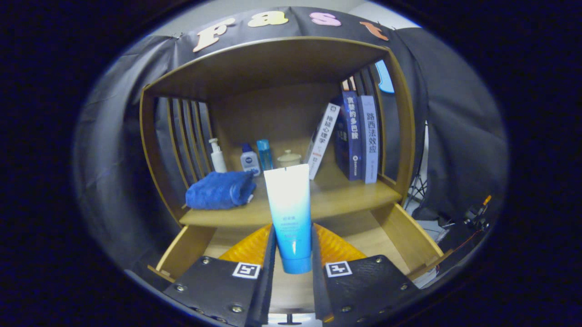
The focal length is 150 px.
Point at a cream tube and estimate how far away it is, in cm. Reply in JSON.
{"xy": [289, 213], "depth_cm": 11.9}
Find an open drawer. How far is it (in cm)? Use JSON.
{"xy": [404, 235], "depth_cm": 20.6}
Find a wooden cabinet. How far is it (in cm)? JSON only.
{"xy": [273, 136], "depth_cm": 54.0}
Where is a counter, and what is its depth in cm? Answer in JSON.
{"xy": [336, 197], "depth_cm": 31.8}
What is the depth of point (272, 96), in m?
0.486
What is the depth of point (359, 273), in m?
0.052
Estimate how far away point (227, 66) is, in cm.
23.0
